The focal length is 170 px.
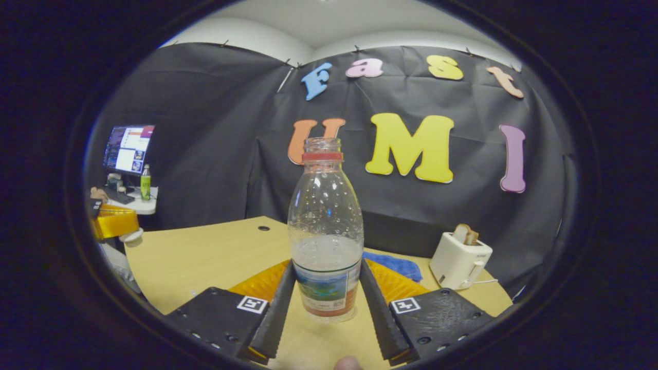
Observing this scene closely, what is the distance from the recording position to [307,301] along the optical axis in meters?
0.113

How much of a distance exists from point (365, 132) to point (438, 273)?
0.736m

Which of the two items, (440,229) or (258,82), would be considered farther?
(258,82)

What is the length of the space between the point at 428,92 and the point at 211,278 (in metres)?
1.164

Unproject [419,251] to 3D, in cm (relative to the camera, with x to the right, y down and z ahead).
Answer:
(37.4, 29.5, 57.0)

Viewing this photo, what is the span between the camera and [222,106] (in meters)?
0.842

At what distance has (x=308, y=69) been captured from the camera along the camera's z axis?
106.4cm

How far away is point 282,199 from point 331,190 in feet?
2.863

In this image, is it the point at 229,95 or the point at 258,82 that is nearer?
the point at 229,95

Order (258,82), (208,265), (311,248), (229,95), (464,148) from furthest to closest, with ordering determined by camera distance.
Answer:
(258,82) → (229,95) → (464,148) → (208,265) → (311,248)

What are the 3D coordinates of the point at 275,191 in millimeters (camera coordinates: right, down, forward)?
(-340, 17, 974)

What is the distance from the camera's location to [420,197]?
568mm

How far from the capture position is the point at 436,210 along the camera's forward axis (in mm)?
528

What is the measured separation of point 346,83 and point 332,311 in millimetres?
1141

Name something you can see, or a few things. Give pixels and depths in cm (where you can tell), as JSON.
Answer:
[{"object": "clear water bottle", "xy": [325, 231]}, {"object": "blue cloth", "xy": [398, 265], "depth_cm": 48.5}]

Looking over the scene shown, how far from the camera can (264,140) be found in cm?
106.6

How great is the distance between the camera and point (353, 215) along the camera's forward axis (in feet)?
0.357

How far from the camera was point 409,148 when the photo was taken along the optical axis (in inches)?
23.90
